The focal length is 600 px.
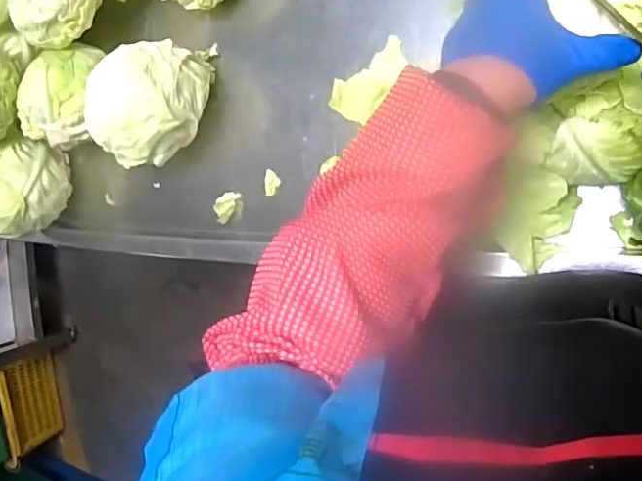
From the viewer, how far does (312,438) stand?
247 mm

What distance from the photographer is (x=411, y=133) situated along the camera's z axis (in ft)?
1.10

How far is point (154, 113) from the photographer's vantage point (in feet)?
1.77

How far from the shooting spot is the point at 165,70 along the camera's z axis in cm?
54.2

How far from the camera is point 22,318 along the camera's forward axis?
164.5cm

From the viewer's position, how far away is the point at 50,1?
53.7 cm

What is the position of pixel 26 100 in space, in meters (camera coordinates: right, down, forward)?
(-0.337, -0.142, 0.600)

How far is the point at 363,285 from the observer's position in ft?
1.13

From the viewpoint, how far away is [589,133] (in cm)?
40.3

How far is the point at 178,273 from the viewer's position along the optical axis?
5.067 ft
